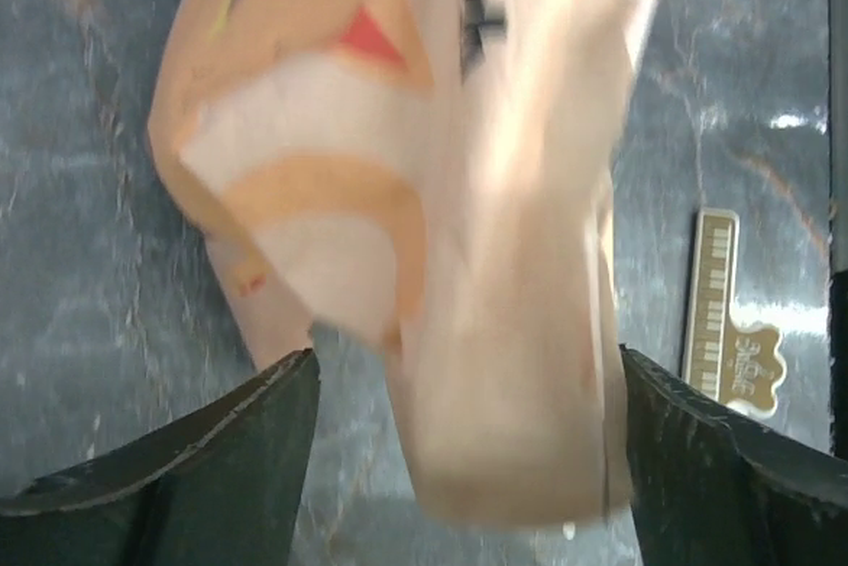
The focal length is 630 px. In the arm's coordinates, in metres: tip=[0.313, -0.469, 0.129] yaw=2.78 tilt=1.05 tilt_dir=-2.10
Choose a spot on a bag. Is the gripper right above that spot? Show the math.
Bag: at (397, 81)
Where the gripper would land: (465, 364)
Offset right in the picture ≈ -0.023 m
Offset up in the picture ≈ 0.051 m
Picture right, in the arm's axes = (cos(yaw), sin(yaw)) = (cos(2.78), sin(2.78)) = (-0.935, 0.354)
Picture up, in the arm's axes = (-sin(yaw), cos(yaw)) = (-0.354, -0.935)
Move = offset right · picture right + offset up · picture up = -0.023 · (-0.935, 0.354) + 0.051 · (-0.354, -0.935) = (0.003, -0.056) m
New position = tip + move = (0.313, -0.469) + (0.003, -0.056) = (0.316, -0.525) m
Distance to move = √(0.003² + (-0.056)²) = 0.056 m
Lined up (within 0.02 m)? 0.056 ≥ 0.02, so no
